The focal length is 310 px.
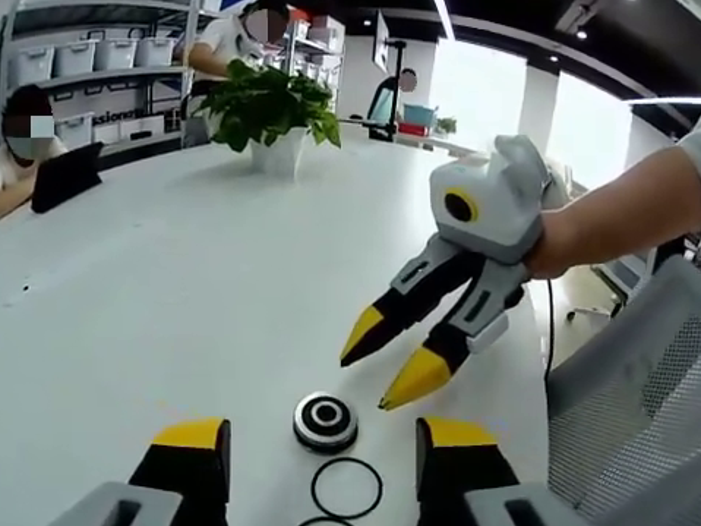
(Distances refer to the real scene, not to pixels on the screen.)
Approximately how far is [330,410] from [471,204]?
0.529ft

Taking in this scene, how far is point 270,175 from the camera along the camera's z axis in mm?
757

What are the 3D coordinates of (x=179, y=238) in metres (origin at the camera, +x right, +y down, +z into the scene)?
(-0.250, -0.040, 0.405)

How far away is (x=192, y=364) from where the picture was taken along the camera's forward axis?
218 millimetres

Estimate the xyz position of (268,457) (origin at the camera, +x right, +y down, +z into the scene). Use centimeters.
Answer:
(-5.1, 12.3, 16.4)

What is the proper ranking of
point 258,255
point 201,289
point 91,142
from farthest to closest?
point 91,142 → point 258,255 → point 201,289

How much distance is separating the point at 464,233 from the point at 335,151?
3.510 ft

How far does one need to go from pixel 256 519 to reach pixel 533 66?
618.7 centimetres

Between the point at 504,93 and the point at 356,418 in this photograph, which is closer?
the point at 356,418

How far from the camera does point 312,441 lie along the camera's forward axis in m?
0.17

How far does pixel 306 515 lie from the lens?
0.438 feet

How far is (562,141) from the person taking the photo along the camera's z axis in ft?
13.54

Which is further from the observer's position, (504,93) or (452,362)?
(504,93)

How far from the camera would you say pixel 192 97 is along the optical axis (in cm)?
122.4

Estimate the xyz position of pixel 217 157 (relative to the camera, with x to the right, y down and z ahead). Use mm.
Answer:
(-434, -355, 917)

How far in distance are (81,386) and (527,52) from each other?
6.16 meters

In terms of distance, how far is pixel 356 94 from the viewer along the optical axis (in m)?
4.89

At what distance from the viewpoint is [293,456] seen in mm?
168

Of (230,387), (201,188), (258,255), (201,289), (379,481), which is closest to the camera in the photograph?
(379,481)

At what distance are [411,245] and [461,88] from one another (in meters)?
5.34

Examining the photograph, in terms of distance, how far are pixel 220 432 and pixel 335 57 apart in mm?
5038

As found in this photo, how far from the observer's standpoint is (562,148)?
4159mm

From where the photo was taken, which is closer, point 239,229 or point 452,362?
point 452,362
